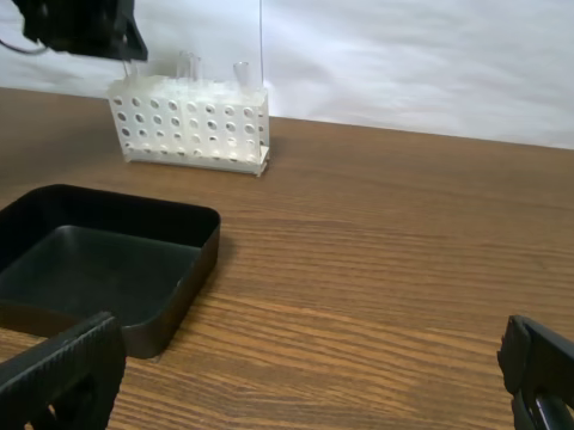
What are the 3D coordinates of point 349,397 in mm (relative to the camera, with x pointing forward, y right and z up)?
(246, 41, -117)

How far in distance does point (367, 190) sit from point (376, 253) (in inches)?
4.42

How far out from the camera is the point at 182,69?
61.6cm

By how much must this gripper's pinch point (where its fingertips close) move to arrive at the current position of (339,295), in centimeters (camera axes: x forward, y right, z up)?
(22.0, 3.6, -3.6)

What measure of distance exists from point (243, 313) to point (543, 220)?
1.100 feet

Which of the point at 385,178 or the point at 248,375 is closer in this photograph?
the point at 248,375

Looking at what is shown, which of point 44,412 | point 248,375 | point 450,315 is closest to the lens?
point 44,412

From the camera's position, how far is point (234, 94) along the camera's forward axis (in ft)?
1.448

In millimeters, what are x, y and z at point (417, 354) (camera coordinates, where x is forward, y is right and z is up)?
(271, 94, -99)

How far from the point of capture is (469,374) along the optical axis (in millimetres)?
257

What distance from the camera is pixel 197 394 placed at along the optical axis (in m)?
0.249

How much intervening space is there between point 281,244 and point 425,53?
0.354 m

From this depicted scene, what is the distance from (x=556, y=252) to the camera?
36.0 centimetres

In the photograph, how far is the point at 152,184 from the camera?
462 millimetres

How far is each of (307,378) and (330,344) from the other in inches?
1.23

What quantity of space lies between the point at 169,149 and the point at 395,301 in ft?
1.026

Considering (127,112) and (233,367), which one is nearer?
(233,367)

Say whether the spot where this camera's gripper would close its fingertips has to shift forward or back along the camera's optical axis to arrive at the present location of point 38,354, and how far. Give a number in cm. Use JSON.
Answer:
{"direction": "back", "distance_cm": 2.0}

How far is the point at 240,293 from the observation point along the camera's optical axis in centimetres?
32.1

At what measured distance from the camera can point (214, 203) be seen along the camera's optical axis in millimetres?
429

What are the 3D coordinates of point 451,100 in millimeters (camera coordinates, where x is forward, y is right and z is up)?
(552, 239, 166)

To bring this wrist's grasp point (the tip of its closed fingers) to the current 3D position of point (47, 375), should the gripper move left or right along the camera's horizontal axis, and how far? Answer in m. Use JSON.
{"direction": "left", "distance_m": 0.052}

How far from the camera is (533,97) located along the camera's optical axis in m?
0.521

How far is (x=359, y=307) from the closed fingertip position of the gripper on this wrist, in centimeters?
22.0

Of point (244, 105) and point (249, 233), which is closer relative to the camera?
point (249, 233)

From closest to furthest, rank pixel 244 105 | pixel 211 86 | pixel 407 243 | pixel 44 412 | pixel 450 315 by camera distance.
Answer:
pixel 44 412 → pixel 450 315 → pixel 407 243 → pixel 244 105 → pixel 211 86

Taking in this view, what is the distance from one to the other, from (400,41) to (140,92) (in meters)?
0.342
